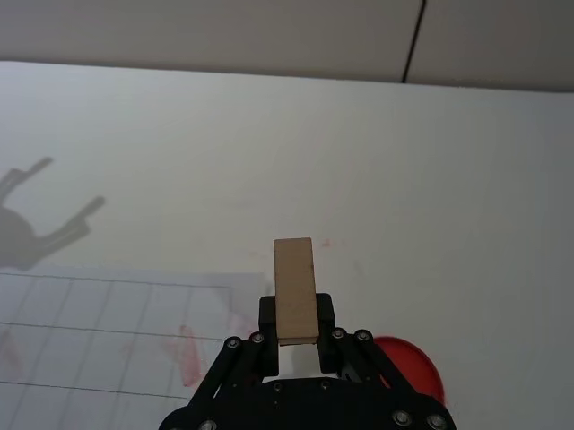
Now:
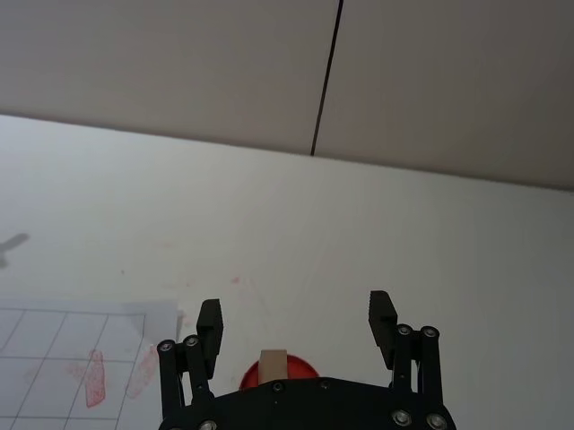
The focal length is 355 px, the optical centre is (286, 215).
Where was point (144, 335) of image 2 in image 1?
[233, 310]
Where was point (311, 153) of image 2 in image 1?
[403, 80]
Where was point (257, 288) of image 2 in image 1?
[352, 253]
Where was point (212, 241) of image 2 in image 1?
[295, 199]
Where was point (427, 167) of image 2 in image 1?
[562, 88]
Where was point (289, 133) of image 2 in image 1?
[378, 57]
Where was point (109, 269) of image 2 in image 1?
[188, 235]
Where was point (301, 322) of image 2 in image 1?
[407, 295]
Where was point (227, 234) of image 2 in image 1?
[312, 189]
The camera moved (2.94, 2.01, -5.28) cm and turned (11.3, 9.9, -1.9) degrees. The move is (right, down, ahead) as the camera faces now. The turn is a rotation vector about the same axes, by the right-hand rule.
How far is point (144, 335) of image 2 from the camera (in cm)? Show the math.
Same point in image 1: (233, 310)
Lens distortion: small
Without the rotation = (233, 310) rotated by (-11.3, -9.9, 1.9) degrees = (156, 394)
Parallax in y = 394 - 335 = 59 px
Pixels from centre = 394 - 215 = 179 px
Depth = (focal length * move down - pixels from centre * move ahead) / parallax = (355 * 2.01 - 179 * (-5.28)) / 59 = (713.55 - (-945.12)) / 59 = 1658.67 / 59 = 28.1 cm
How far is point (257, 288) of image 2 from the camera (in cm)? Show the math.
Same point in image 1: (352, 253)
Lens distortion: small
Without the rotation = (352, 253) rotated by (-11.3, -9.9, 1.9) degrees = (289, 326)
Parallax in y = 326 - 288 = 38 px
Pixels from centre = 326 - 215 = 111 px
Depth = (focal length * move down - pixels from centre * move ahead) / parallax = (355 * 2.01 - 111 * (-5.28)) / 38 = (713.55 - (-586.08)) / 38 = 1299.63 / 38 = 34.2 cm
